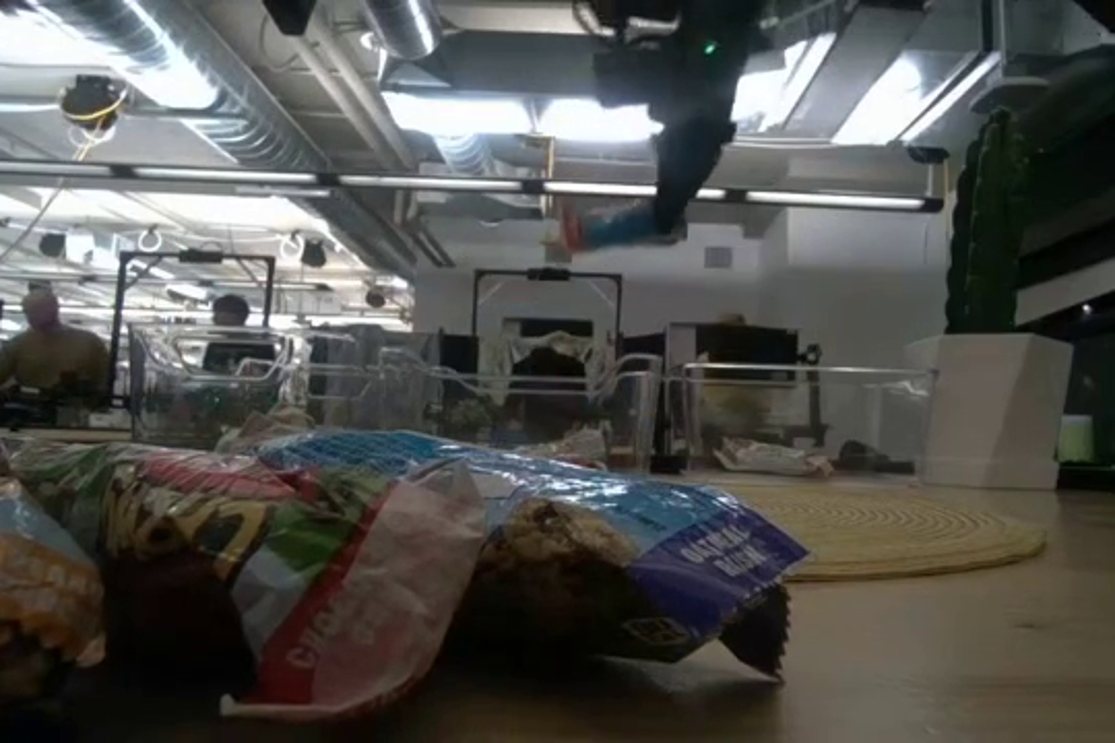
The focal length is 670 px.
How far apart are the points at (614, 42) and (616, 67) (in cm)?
1.7
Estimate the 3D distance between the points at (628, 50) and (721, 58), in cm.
6.8
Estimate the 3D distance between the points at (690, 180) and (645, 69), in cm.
8.7
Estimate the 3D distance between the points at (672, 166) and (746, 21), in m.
0.113
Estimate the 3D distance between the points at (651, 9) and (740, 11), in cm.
7.1
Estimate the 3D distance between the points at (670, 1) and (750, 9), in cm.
6.5
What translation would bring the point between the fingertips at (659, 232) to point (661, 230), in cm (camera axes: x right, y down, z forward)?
0.1, 0.0, -0.8
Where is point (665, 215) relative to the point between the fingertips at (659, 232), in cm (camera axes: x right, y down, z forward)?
0.4, -1.0, -1.4
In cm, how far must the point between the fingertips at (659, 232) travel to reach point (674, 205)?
2.7
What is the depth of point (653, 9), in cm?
51.5
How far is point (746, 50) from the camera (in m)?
0.491
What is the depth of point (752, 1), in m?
0.487
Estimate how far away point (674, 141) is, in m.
0.494
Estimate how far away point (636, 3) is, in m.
0.516
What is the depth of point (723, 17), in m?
0.485
